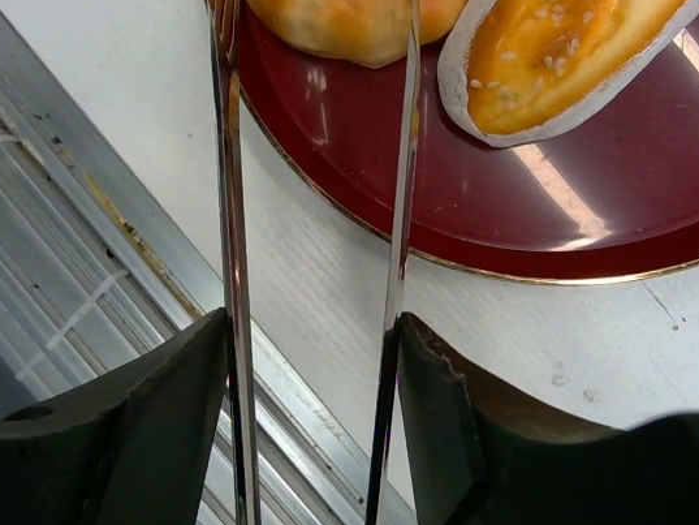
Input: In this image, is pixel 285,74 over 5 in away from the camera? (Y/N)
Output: Y
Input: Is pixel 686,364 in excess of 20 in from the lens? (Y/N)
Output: N
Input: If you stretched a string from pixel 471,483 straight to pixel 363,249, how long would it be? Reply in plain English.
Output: It comes to 7.2 in.
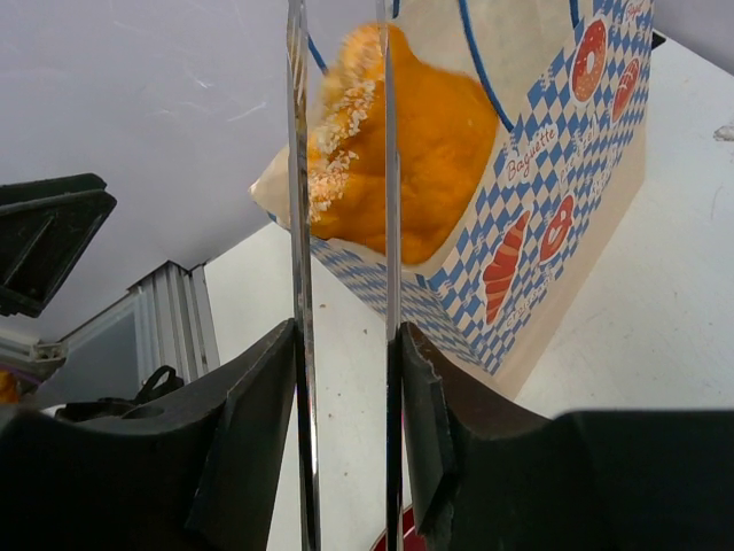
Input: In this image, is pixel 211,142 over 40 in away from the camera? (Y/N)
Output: N
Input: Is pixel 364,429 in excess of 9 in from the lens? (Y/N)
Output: Y
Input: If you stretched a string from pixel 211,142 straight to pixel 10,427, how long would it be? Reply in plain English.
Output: It comes to 24.5 in.
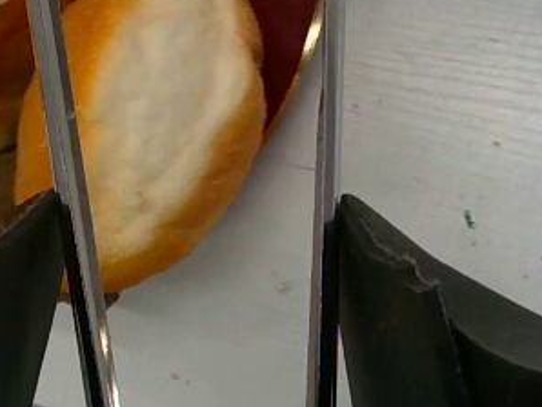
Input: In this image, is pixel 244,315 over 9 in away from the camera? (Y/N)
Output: Y
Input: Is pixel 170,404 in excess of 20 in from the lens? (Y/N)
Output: N
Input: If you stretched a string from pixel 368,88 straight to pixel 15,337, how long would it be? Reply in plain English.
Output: It comes to 9.5 in.
